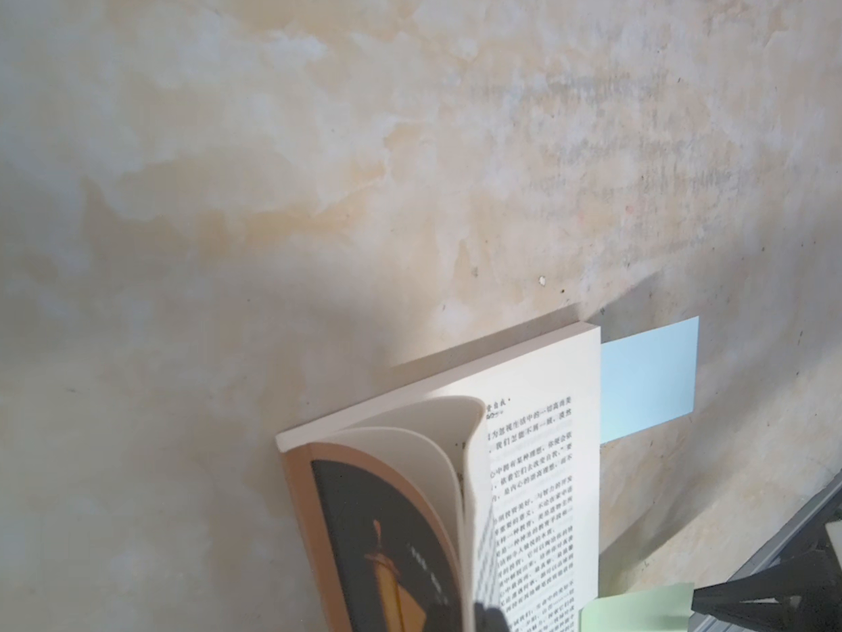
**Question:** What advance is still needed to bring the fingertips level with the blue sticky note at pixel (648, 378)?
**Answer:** 16.1 cm.

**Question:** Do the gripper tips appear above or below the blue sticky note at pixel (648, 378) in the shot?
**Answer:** Below.

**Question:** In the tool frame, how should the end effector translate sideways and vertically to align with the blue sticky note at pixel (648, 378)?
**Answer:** 11.5 cm to the right; 4.1 cm down.

